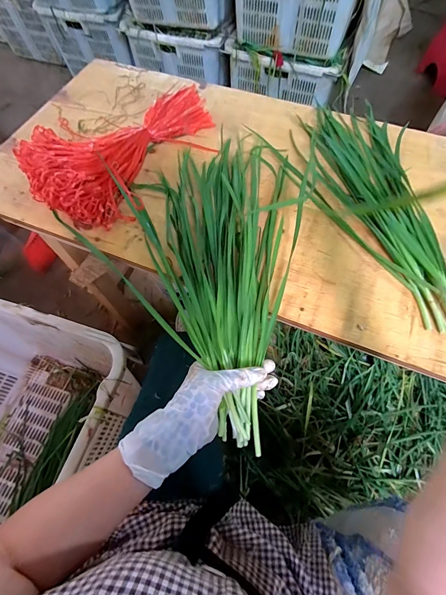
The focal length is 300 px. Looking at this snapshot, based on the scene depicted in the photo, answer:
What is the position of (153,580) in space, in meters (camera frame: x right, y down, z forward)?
(-0.054, 0.217, 0.234)

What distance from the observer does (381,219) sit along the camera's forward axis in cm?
45.2

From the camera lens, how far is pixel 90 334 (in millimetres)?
668

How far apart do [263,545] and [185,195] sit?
0.535 m

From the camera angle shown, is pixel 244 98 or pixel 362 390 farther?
pixel 362 390

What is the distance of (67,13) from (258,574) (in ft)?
7.367

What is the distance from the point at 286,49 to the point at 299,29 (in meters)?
0.078

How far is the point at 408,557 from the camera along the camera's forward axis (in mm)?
234

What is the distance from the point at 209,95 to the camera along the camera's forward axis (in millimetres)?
638

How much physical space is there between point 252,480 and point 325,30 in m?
1.512

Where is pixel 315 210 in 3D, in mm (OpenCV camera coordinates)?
(148, -139, 486)

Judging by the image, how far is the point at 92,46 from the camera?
1.611 m

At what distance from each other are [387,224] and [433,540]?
1.229ft

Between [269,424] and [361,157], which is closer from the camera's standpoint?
[361,157]

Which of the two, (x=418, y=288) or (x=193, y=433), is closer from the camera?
(x=193, y=433)

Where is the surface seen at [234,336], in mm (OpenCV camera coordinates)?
(14, 49, 378)

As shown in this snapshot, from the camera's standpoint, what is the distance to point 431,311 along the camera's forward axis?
1.294 ft

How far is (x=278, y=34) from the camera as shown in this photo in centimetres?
118.5

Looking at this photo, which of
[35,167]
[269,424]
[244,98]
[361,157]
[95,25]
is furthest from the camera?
[95,25]

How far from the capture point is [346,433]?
84.4 centimetres

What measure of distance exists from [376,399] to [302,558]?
0.556 meters

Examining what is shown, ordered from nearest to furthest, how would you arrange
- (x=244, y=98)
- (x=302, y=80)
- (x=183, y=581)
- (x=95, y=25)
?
(x=183, y=581), (x=244, y=98), (x=302, y=80), (x=95, y=25)

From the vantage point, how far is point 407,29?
1.996 metres
